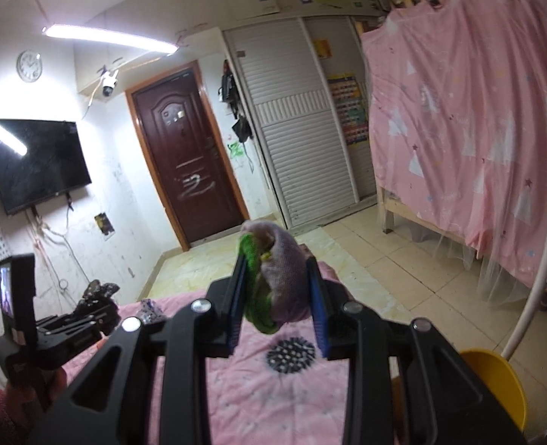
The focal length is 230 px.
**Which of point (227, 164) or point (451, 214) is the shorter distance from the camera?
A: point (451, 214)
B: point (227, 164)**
A

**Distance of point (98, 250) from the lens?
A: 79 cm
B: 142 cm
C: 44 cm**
B

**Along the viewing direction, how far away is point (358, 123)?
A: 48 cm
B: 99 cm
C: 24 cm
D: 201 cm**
D

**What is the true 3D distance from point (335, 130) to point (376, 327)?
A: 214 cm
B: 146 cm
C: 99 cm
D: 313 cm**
A

